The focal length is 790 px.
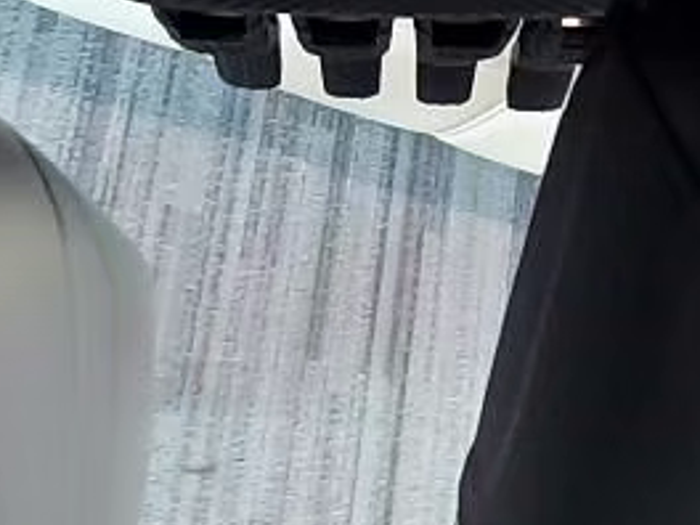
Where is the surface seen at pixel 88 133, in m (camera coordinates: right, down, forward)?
(-0.178, -0.089, 0.559)

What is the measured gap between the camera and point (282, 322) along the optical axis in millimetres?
604

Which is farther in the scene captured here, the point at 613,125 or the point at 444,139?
the point at 444,139

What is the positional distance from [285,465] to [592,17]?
1.844ft

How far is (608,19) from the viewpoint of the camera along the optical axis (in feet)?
0.19

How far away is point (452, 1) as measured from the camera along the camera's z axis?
66mm

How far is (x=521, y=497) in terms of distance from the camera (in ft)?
0.22

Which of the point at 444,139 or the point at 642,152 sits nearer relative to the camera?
the point at 642,152

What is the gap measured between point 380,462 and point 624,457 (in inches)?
23.13

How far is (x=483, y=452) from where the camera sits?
0.07m

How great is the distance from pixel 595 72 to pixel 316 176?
56.9 centimetres

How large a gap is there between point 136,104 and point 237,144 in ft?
0.25

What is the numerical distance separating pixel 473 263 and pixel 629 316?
0.63 metres

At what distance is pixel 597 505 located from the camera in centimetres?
5.9

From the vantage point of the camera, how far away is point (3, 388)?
10.9 cm

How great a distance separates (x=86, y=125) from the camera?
1.837ft

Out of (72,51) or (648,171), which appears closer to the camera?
(648,171)

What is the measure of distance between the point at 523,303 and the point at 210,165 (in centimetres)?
54.1

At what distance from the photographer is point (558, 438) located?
0.06m

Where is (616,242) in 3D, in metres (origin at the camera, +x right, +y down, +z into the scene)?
(0.019, -0.001, 0.054)

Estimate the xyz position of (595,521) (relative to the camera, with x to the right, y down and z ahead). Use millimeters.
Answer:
(18, 19, 60)
